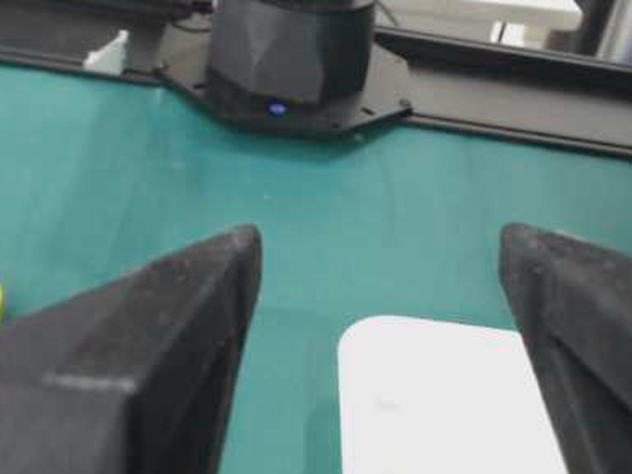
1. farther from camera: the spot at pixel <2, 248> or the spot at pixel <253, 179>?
the spot at pixel <253, 179>
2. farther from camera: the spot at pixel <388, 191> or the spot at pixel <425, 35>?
the spot at pixel <425, 35>
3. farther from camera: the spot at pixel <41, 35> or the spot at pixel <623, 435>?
the spot at pixel <41, 35>
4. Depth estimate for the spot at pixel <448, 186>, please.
31.0 inches
